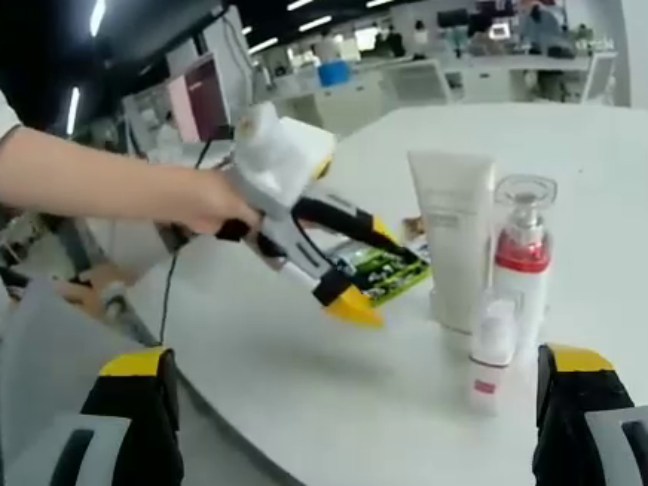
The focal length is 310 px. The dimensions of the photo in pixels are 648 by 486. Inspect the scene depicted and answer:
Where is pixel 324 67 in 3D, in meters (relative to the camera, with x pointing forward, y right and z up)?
(2.874, -0.026, 1.785)

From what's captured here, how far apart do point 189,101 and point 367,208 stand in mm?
607

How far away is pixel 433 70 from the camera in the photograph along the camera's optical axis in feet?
5.557

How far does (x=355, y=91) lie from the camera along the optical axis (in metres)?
2.602

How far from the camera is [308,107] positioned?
3190 mm

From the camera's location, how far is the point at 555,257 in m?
0.304

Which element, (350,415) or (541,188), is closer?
(541,188)

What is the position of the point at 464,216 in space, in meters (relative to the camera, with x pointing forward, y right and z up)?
(0.187, 0.089, 0.016)

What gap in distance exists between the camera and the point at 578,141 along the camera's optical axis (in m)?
0.519

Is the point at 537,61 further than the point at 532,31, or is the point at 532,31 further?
the point at 532,31

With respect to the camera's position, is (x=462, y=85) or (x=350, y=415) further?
(x=462, y=85)

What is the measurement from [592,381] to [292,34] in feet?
17.567

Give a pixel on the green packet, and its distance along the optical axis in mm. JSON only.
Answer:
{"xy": [384, 271], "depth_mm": 397}

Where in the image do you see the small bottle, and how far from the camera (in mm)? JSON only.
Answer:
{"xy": [489, 360], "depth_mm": 161}

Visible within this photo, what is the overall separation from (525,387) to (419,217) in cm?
31.6

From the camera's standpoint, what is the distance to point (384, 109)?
2.514 meters

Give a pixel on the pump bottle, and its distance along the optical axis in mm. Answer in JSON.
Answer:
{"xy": [522, 248], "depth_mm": 165}

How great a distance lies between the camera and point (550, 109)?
0.760m

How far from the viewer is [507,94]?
1.840 metres

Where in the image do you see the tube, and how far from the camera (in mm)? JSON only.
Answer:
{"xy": [451, 234], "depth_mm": 199}

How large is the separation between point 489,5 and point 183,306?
15.968ft
